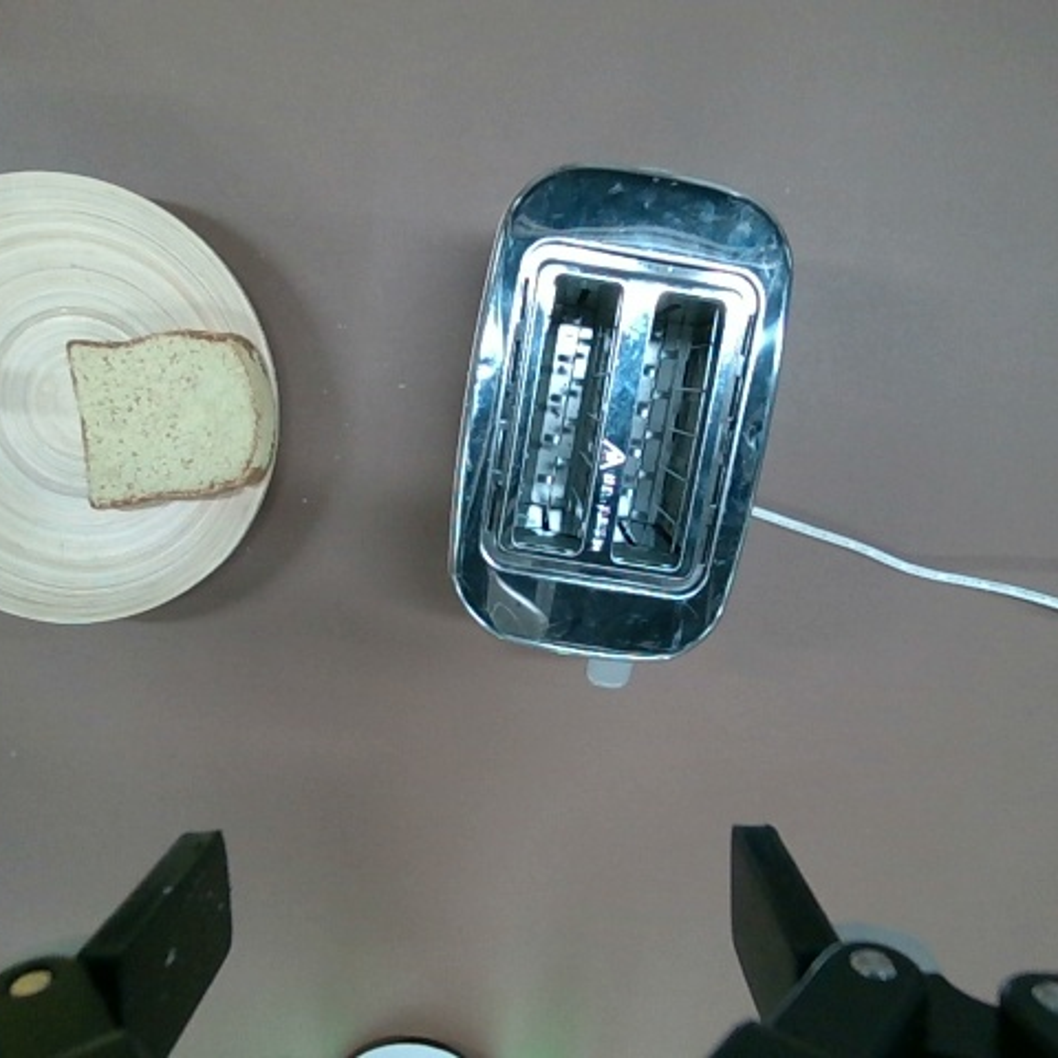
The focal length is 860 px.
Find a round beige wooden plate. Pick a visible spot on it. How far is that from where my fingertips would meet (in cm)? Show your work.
Where the fingertips would meet: pixel (480, 843), depth ≈ 16.4 cm
Round beige wooden plate: pixel (14, 265), depth ≈ 57.4 cm
Forward = object depth - fingertip depth = 57.4 - 16.4 = 41.0 cm
Right of the fingertips ≈ -34.4 cm
Down from the fingertips ≈ -24.1 cm
Straight-line distance = √(forward² + right² + down²) = √(41.0² + (-34.4)² + (-24.1)²) = 58.7 cm
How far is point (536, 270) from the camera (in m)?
0.422
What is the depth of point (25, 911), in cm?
67.6
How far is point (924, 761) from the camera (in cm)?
65.2
